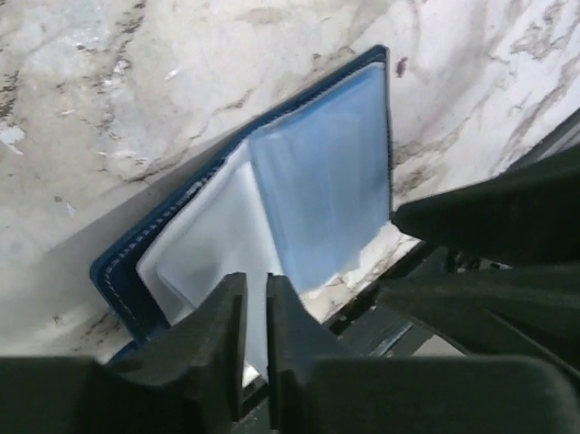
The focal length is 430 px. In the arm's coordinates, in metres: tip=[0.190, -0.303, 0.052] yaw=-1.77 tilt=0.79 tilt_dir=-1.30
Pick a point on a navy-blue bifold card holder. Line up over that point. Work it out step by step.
Navy-blue bifold card holder: pixel (291, 200)
Spot straight below the gripper: (210, 250)
Gap right in the image ~ 0.040 m
Gap up in the image ~ 0.009 m
Image right, in the arm's axes = (cos(yaw), sin(yaw)) = (cos(-1.77), sin(-1.77)) = (-0.198, -0.980)
Image up, in the arm's axes = (-sin(yaw), cos(yaw)) = (0.980, -0.198)
Move = gap right * image right + gap up * image up = 0.040 * (-0.198, -0.980) + 0.009 * (0.980, -0.198) = (0.001, -0.041) m
Goal = tip + move = (0.190, -0.303) + (0.001, -0.041) = (0.191, -0.344) m
Distance to move = sqrt(0.001**2 + (-0.041)**2) = 0.041 m
Already lined up (within 0.02 m)? 0.041 >= 0.02, so no
